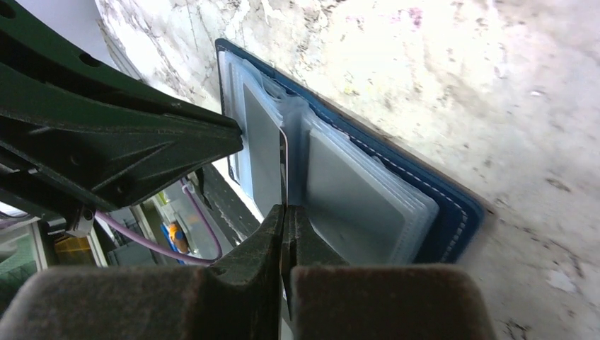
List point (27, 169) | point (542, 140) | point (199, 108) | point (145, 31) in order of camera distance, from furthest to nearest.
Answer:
1. point (145, 31)
2. point (199, 108)
3. point (27, 169)
4. point (542, 140)

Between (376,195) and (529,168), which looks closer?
(529,168)

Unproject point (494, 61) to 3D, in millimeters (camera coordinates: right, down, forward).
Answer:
(43, -24, 67)

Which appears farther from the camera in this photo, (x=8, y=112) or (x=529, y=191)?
(x=8, y=112)

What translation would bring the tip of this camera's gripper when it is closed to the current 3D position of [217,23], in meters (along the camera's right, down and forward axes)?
(-0.040, -0.100, 0.019)

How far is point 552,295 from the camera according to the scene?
79mm

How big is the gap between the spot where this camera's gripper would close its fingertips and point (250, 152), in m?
0.047

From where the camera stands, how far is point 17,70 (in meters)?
0.128

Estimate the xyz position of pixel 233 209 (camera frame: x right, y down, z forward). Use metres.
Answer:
(-0.071, 0.038, 0.315)

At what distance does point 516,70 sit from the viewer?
0.213ft

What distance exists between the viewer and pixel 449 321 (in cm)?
3.0

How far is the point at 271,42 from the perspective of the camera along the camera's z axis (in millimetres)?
134

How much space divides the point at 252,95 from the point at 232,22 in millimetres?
41

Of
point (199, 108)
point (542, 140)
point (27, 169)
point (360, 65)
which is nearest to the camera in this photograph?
point (542, 140)

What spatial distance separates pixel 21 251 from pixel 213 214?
2.551m

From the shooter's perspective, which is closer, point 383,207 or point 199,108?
point 383,207

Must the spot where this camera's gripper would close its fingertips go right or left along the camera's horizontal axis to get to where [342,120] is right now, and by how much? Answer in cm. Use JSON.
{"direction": "right", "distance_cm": 2.2}

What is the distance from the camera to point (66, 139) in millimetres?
142

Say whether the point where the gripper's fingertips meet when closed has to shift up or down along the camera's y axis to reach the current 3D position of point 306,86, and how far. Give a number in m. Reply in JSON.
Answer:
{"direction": "up", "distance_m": 0.054}

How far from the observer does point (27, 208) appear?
14.4 cm

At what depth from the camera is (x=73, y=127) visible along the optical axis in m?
0.126

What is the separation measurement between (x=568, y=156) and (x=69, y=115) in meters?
0.166

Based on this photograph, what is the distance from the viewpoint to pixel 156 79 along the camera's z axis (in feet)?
1.151

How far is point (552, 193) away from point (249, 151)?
0.141 meters

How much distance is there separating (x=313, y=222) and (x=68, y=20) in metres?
0.606

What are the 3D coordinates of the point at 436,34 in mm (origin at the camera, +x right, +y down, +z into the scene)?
(33, -34, 75)
